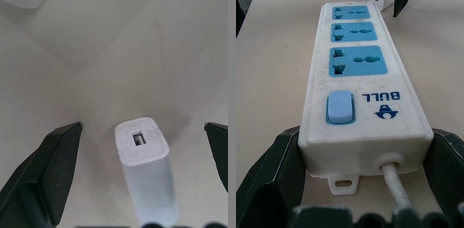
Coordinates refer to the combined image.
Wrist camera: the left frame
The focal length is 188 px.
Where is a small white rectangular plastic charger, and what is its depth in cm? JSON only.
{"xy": [143, 163], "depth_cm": 8.2}
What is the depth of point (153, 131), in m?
0.10
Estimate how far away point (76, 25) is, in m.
0.08
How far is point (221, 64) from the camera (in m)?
0.10
